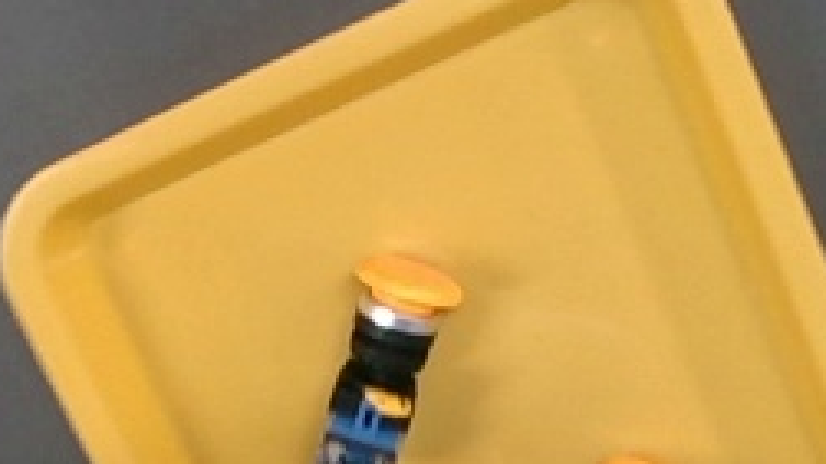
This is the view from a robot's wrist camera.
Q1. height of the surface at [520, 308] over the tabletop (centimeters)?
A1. Its height is 0.0 centimeters.

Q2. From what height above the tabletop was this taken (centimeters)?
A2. The camera is at 46.4 centimeters.

